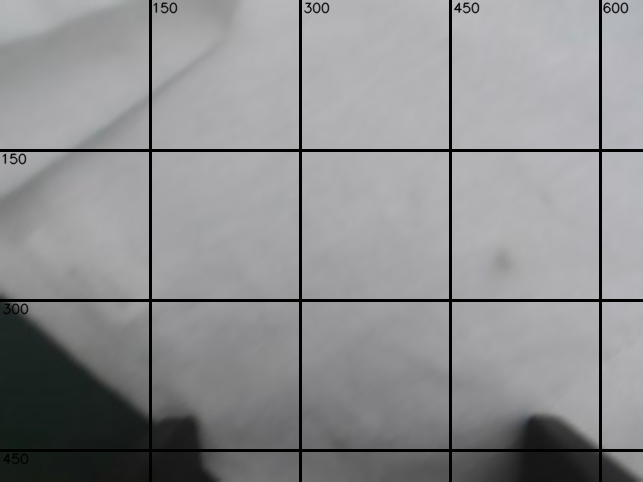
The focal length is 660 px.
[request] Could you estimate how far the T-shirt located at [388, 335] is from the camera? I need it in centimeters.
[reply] 11.5 centimeters
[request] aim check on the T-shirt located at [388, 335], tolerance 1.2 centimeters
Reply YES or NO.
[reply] NO
